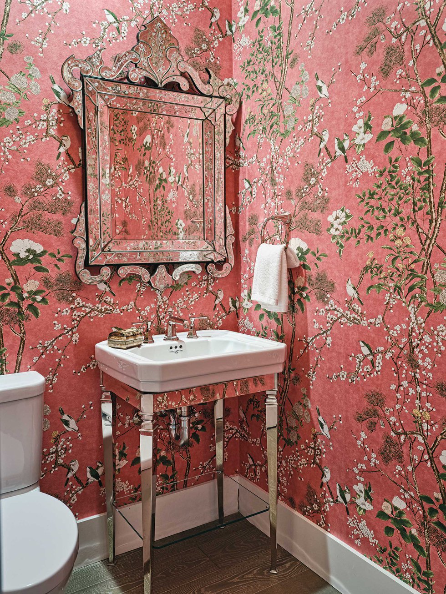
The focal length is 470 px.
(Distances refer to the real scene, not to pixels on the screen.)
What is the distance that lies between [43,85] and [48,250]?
0.62 meters

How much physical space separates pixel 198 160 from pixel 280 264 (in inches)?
25.5

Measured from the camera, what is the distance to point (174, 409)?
2033mm

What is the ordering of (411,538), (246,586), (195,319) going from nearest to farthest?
(411,538) → (246,586) → (195,319)

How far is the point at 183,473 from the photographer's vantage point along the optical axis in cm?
224

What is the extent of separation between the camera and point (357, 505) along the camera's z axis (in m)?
1.69

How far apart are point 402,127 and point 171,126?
1008mm

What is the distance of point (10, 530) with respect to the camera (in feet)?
4.30

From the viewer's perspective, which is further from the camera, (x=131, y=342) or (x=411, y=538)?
(x=131, y=342)

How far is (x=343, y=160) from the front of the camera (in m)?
1.68

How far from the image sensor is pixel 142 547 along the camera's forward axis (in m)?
2.12

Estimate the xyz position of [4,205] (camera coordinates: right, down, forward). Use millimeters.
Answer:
(-807, -337, 1742)

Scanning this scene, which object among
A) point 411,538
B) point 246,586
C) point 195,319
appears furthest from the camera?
point 195,319

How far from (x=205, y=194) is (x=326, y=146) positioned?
64cm

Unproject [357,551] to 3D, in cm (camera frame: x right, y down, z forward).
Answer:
(49, 92, 171)

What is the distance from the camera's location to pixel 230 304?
2.33 metres

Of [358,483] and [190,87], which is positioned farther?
[190,87]

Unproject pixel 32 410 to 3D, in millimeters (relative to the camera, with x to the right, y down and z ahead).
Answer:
(-672, 398, 1661)

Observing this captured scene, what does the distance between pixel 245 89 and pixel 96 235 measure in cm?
99

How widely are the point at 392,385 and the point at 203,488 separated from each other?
3.84ft

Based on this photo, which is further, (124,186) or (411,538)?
(124,186)

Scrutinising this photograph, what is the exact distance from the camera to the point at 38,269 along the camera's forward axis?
5.98 feet

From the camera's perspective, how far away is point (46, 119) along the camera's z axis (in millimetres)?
1796
